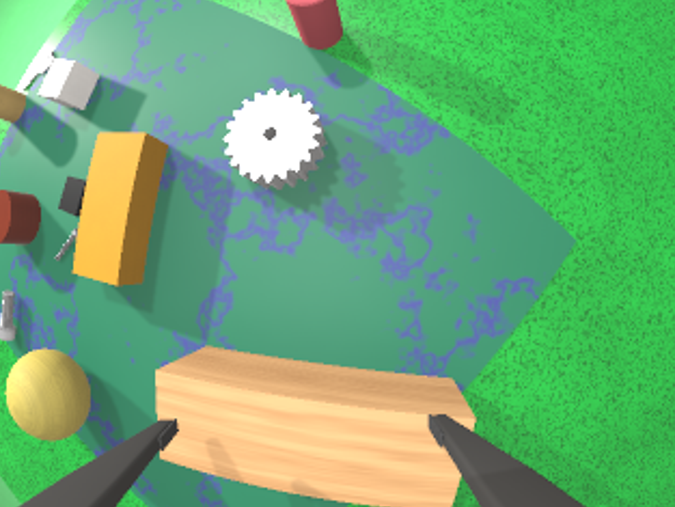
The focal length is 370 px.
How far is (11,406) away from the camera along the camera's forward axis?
0.15 metres

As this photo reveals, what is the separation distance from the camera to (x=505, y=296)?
0.19m

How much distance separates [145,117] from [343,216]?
0.509 ft

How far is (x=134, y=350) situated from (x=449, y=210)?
8.53 inches

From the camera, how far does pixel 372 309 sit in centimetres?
19.7

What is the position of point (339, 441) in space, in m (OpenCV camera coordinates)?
(0.002, 0.079, 0.140)

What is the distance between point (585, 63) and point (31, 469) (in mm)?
588

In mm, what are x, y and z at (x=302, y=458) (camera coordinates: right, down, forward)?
(-14, 89, 142)

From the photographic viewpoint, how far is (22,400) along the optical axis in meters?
0.15

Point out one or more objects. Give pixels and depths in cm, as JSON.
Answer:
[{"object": "ball", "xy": [48, 395], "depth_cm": 16.6}, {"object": "cylinder", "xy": [313, 9], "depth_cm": 16.4}, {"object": "bolt", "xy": [7, 326], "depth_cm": 22.0}, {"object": "gear", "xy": [279, 152], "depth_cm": 18.3}, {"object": "block", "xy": [311, 428], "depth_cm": 14.2}]

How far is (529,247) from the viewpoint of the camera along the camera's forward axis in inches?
7.38

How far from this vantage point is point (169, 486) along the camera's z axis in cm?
20.9

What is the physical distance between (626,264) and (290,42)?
0.824 feet

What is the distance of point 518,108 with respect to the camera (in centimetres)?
19.1

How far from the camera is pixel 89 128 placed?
22.5 centimetres
